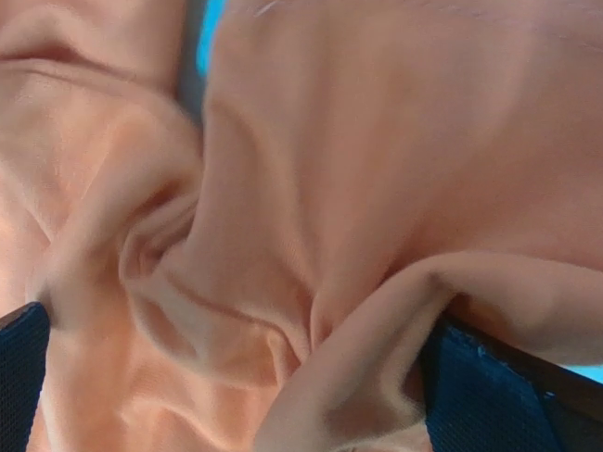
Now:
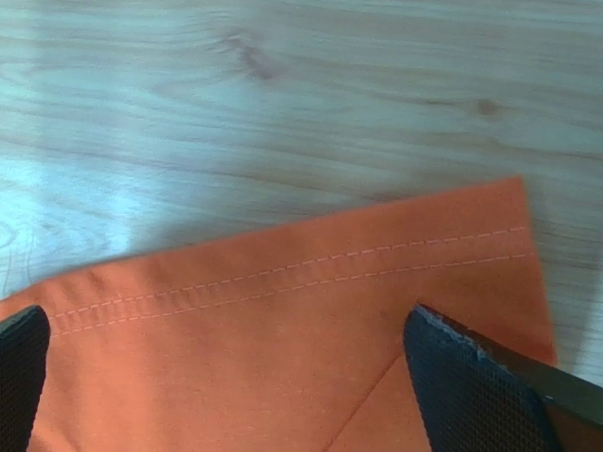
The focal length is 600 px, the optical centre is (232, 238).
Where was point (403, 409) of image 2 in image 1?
out of view
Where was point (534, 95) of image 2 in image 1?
out of view
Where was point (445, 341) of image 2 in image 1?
on the gripper
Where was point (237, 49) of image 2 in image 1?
out of view
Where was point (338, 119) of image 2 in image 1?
out of view
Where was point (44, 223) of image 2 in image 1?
out of view
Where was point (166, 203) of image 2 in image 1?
out of view
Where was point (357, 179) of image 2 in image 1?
out of view
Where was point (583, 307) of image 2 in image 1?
out of view
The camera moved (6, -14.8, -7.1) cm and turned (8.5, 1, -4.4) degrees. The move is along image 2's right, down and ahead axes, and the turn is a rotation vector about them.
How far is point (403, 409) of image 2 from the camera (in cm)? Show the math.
In image 1: out of view, so can't triangulate
Estimated depth ≈ 15.5 cm
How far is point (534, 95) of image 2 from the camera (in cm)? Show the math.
In image 1: out of view, so can't triangulate
Estimated depth ≈ 12.8 cm
